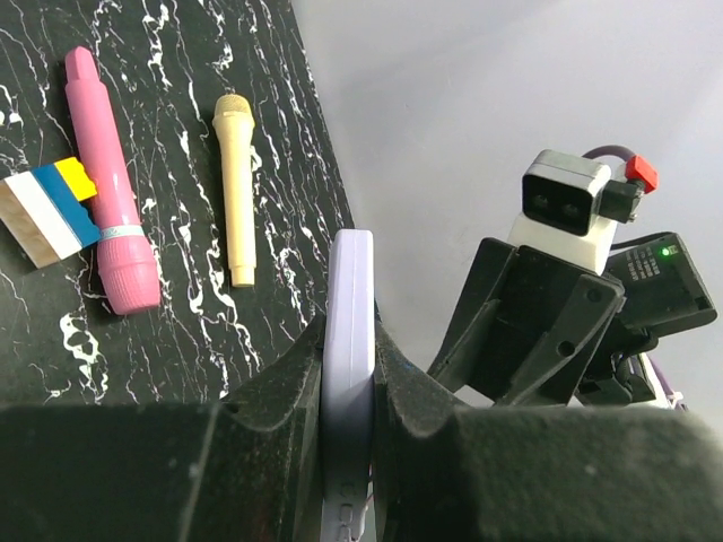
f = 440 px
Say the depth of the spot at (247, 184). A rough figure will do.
Close to 52cm.
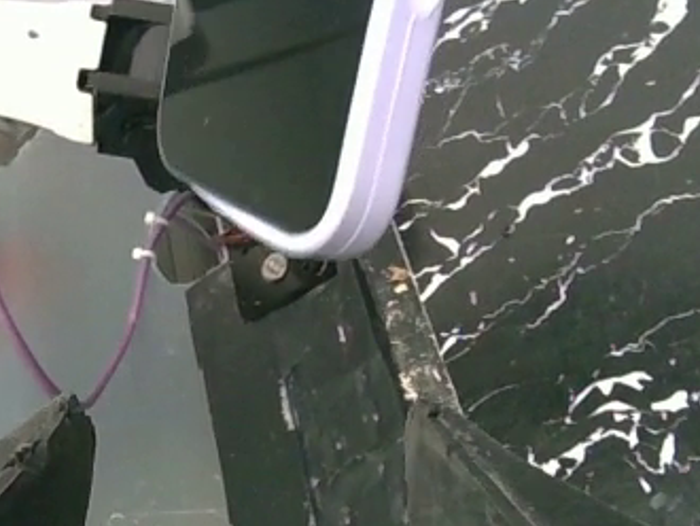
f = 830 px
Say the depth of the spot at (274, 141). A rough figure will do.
Close to 14cm.
